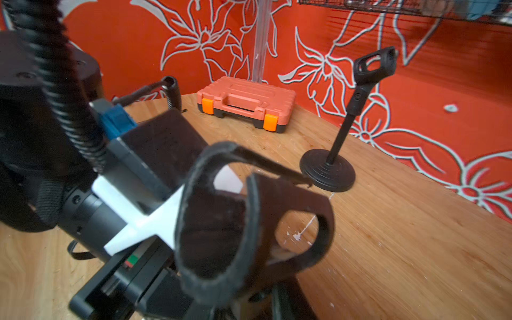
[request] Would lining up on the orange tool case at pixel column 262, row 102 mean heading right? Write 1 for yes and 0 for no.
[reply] 1
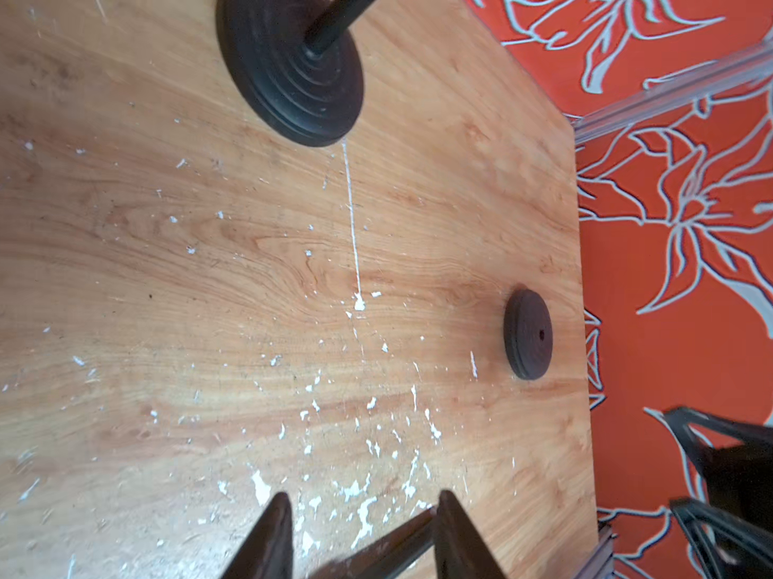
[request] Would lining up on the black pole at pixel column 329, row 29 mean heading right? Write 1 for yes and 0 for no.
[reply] 0
